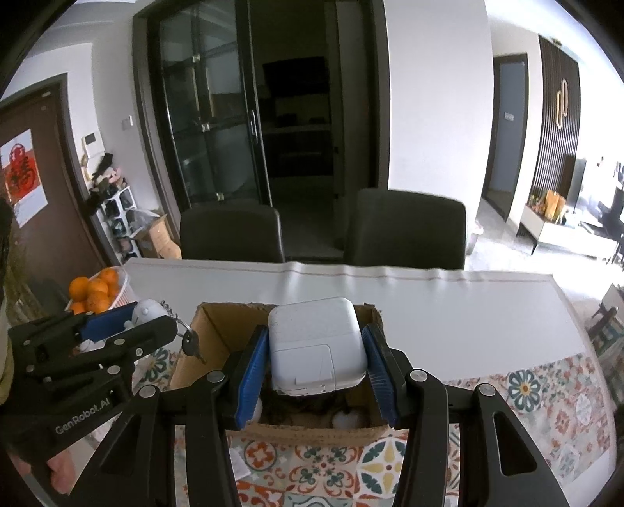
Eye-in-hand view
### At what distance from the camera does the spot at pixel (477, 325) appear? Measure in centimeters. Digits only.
40.2

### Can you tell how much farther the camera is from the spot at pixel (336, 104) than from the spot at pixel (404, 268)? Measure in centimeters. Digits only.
63.1

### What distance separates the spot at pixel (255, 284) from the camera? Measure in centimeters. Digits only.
55.0

